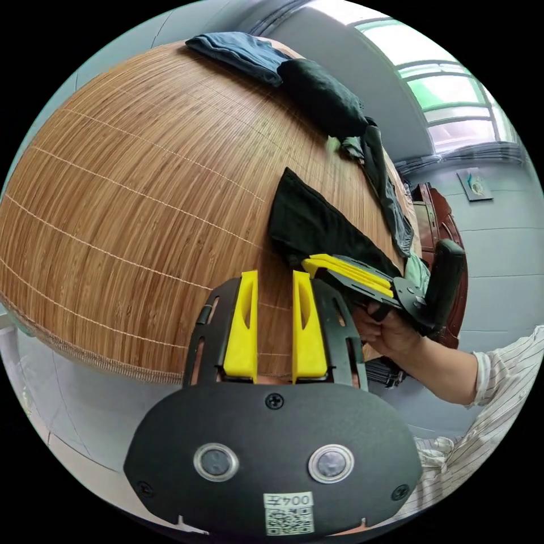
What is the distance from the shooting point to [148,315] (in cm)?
13.6

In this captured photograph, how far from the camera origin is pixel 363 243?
0.390m

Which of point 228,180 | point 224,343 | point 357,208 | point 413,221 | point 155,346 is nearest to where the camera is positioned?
point 224,343

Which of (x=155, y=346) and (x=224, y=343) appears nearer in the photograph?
(x=224, y=343)

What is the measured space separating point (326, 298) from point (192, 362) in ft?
0.270

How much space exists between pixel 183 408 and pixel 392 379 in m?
2.264

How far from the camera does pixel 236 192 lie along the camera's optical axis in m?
0.198

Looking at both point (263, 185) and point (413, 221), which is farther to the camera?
point (413, 221)

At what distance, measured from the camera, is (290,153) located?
0.862 feet

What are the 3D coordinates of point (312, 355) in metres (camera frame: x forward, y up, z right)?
(0.067, -0.036, 0.018)

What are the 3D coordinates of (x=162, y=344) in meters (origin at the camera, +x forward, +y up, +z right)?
(0.141, -0.073, -0.121)

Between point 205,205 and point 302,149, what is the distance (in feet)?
0.869

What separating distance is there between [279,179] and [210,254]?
0.174m

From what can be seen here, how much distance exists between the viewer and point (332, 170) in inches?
13.75

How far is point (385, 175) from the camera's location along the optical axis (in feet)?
1.615

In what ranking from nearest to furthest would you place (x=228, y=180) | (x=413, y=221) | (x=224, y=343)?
(x=224, y=343), (x=228, y=180), (x=413, y=221)

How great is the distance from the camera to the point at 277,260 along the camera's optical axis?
0.237 metres

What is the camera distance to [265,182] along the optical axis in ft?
0.742

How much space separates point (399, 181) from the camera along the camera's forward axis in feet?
3.918

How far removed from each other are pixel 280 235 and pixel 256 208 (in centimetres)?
5.3

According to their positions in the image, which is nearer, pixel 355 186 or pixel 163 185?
pixel 163 185

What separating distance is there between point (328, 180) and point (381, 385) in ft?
7.235

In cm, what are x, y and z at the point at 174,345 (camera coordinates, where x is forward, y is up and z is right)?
(14.9, -7.6, -10.9)
